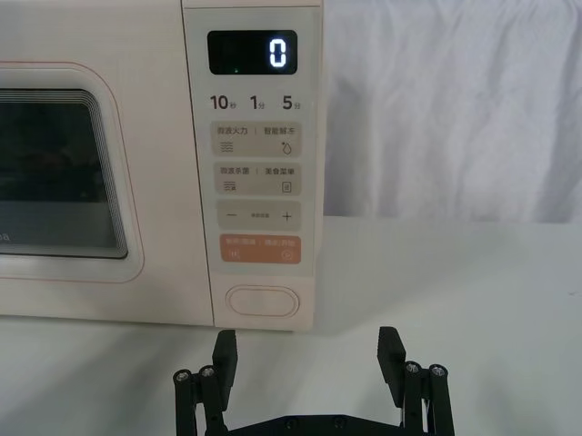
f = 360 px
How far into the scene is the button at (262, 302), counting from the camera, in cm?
Around 27.8 cm.
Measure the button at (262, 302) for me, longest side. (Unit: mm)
Around 57 mm long.
